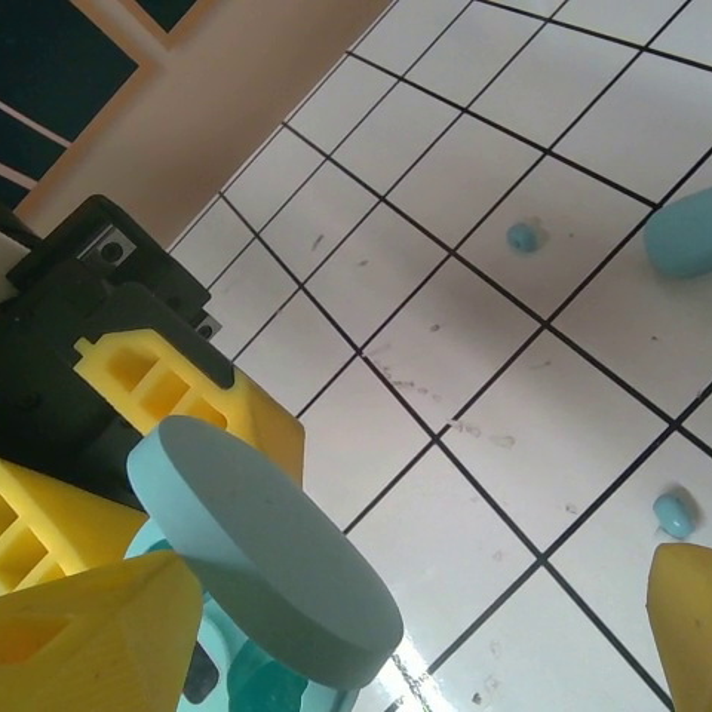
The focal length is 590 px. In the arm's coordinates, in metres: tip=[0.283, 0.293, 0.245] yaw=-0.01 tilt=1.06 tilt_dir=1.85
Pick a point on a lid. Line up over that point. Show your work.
Lid: at (257, 542)
Going straight down, the gripper lands at: (652, 654)
Gap right in the picture ≈ -0.020 m
Gap up in the picture ≈ 0.005 m
Picture right, in the arm's axes = (cos(yaw), sin(yaw)) = (cos(-0.01), sin(-0.01)) = (1.000, -0.010)
Picture up, in the arm's axes = (-sin(yaw), cos(yaw)) = (0.010, 1.000)
Move = gap right × picture right + gap up × picture up = -0.020 × (1.000, -0.010) + 0.005 × (0.010, 1.000) = (-0.020, 0.005) m
Target = tip + move = (0.283, 0.293) + (-0.020, 0.005) = (0.263, 0.298) m
Distance to move = √((-0.020)² + 0.005²) = 0.021 m
Lined up before the move (within 0.02 m)? 0.021 ≥ 0.02, so no
